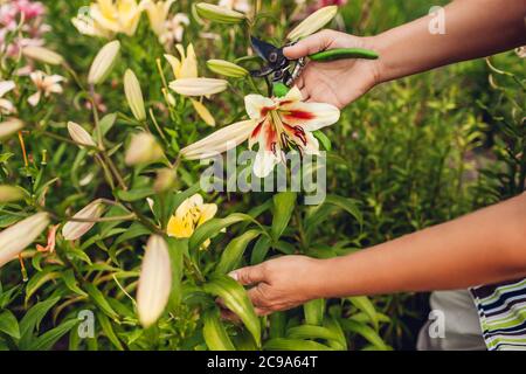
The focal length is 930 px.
The span of the green leaf seen at (236, 302) from edge to edge is 0.03 meters.
The yellow lily bud seen at (153, 281) has a width of 0.04 meters.
To fit around the pruning shears seen at (295, 67), the fingers should spread 0.07 meters.
The maximum extent of the pruning shears seen at (295, 67) is roughly 0.19 meters.
Given the yellow lily bud seen at (153, 281) and the green leaf seen at (236, 302), the farther one from the lens is the green leaf.
